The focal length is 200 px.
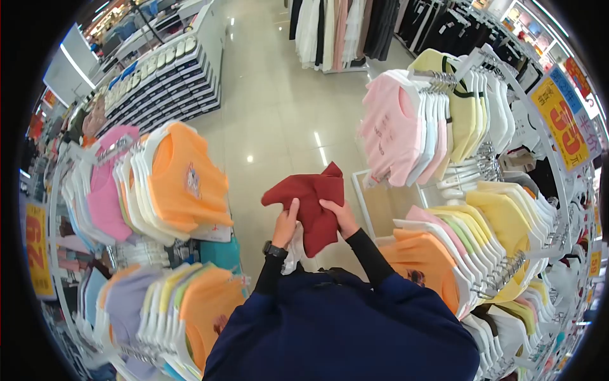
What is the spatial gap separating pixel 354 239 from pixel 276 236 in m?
0.192

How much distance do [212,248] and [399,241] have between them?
3.903 feet

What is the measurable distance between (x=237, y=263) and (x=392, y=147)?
47.16 inches

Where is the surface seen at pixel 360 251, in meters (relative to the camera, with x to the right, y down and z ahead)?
(0.103, 0.134, 0.464)

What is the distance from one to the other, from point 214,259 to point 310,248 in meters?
1.074

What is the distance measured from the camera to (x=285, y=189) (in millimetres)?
481

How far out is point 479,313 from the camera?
526mm

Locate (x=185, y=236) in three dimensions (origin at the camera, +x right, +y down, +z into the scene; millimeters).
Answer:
(-544, 158, 646)

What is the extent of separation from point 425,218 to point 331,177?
0.377 m

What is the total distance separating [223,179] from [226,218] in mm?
233

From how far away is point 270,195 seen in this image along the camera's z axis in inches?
20.61

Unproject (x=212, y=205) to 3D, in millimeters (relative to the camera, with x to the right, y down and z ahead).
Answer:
(-520, 39, 854)

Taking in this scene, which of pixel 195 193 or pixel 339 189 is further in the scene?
pixel 195 193

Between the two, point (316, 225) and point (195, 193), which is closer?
point (316, 225)

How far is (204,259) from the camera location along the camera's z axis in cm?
117.4

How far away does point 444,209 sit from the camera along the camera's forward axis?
62.0 centimetres

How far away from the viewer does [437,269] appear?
1.686 feet

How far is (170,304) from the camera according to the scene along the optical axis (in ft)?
1.310

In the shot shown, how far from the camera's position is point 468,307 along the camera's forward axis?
44.3cm

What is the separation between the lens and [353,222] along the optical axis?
1.487 feet
